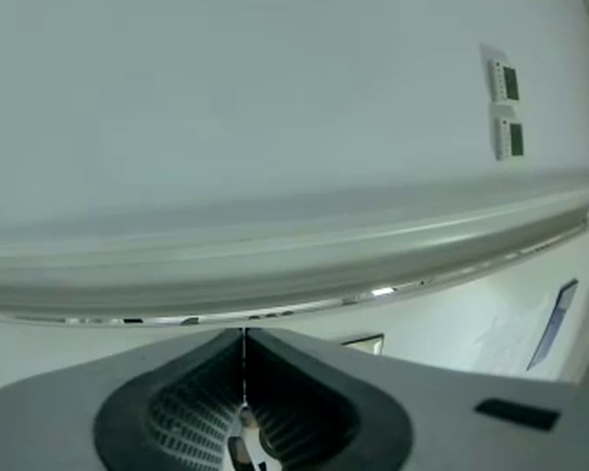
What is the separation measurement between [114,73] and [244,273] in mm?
336

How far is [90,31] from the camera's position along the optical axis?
22.4 centimetres

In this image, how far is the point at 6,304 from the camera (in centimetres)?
26.0

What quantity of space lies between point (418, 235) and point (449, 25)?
394mm

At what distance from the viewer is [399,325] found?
17.69 inches

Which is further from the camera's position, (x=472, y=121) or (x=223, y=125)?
(x=472, y=121)

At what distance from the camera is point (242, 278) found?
14.34 inches

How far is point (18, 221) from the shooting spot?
259 millimetres

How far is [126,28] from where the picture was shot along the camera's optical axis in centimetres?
23.9

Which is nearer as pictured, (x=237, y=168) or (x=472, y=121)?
(x=237, y=168)

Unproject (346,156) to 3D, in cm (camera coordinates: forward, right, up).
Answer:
(37.4, 7.8, 11.5)

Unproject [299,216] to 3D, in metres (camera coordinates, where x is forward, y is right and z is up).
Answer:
(0.373, 0.008, 0.027)

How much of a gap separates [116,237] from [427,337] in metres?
0.56

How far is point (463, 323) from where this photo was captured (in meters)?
0.51

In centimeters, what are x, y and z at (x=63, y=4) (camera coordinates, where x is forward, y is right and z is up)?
(19.4, -32.4, 33.6)

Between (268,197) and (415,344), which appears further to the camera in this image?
(415,344)

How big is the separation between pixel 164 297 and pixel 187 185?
16.2 centimetres

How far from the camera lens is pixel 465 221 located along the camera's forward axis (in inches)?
18.19

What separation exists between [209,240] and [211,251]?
14 millimetres

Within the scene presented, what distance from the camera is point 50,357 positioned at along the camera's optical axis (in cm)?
29.4

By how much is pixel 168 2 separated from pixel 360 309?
53.5 cm
